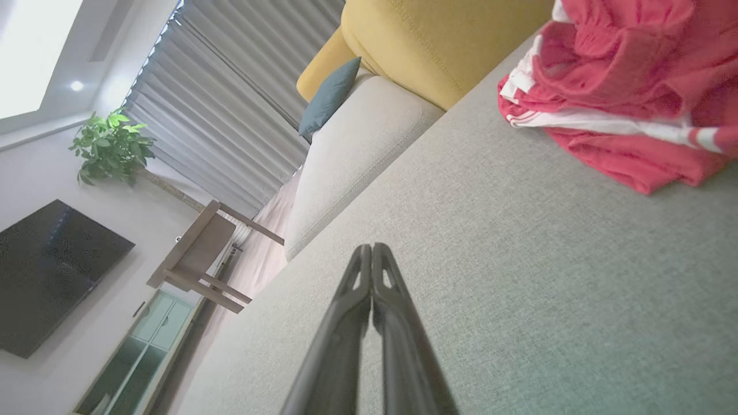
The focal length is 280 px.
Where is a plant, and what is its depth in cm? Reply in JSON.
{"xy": [109, 144], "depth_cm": 281.6}
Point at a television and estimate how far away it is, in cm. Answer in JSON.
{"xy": [51, 270], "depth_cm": 204.1}
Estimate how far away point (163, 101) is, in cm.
341.1
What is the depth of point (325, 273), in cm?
37.7
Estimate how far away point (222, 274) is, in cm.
317.9
